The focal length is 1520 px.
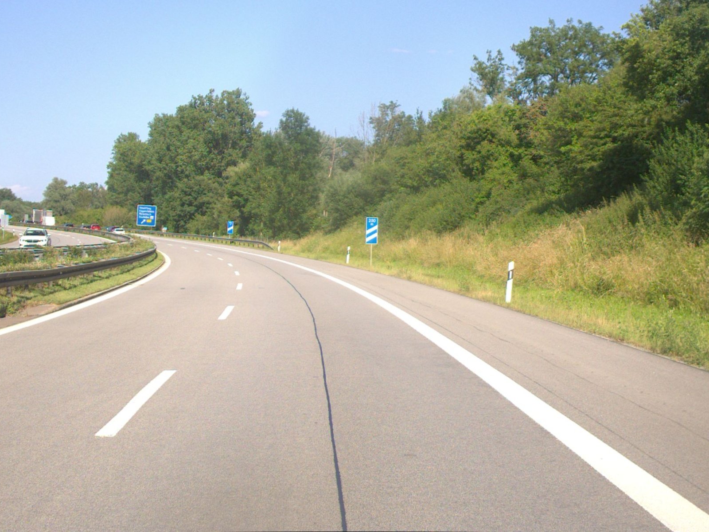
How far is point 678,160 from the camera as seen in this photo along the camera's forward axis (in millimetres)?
50928

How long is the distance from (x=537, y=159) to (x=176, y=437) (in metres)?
66.0

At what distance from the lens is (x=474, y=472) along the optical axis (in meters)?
10.1

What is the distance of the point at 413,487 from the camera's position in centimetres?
939

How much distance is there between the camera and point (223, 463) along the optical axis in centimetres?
1046

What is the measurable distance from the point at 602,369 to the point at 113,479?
30.7 feet

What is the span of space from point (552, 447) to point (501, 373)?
6.26 meters

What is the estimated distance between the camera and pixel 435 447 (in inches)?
442

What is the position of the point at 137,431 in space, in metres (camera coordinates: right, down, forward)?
(-1.76, 1.33, 12.28)

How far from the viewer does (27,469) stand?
33.6ft

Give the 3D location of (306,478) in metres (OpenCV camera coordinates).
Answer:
(-0.31, 1.37, 9.88)

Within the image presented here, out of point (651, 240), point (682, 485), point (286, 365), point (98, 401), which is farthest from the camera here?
point (651, 240)

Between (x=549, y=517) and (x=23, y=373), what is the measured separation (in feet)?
33.4

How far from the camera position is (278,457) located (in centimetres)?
1073

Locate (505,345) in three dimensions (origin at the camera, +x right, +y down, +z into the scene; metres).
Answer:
(2.19, 1.14, 22.05)

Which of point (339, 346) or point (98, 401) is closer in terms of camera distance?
point (98, 401)

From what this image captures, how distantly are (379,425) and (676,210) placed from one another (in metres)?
36.4

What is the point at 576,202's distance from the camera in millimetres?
64796

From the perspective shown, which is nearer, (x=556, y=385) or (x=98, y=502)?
(x=98, y=502)

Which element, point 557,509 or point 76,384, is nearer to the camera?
point 557,509

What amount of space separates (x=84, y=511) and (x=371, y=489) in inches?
70.6

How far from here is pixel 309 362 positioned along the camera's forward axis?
737 inches

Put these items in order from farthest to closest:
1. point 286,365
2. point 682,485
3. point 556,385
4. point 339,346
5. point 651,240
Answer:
point 651,240 > point 339,346 > point 286,365 > point 556,385 > point 682,485
